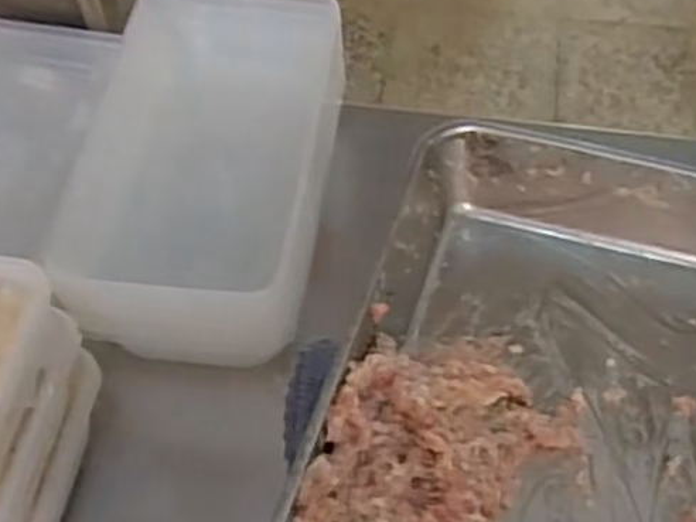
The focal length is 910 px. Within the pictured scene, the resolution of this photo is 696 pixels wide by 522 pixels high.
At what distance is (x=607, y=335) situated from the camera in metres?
0.738

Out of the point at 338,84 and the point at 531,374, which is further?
the point at 338,84

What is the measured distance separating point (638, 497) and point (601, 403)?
0.083m

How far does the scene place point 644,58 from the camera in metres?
2.348

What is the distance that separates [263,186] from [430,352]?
0.226 meters

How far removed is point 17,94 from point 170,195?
0.198 m

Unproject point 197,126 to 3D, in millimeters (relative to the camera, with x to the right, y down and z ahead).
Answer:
(-127, -113, 831)

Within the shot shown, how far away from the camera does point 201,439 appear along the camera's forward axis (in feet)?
2.505

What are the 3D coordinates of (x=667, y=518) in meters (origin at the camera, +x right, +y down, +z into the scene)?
(0.238, 0.192, 0.640)

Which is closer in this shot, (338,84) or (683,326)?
(683,326)

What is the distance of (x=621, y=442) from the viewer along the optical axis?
26.73 inches

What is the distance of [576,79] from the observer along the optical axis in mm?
2351

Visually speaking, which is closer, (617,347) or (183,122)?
(617,347)

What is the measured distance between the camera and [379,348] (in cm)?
68.4

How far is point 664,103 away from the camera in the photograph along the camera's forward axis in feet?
7.397

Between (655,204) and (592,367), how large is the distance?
0.504 ft

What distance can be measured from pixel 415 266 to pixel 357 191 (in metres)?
0.173

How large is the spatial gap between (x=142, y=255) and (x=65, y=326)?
0.100 meters

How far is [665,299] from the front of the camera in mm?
758

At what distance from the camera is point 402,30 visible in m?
2.579

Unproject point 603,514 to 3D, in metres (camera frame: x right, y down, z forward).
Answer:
(0.190, 0.189, 0.646)
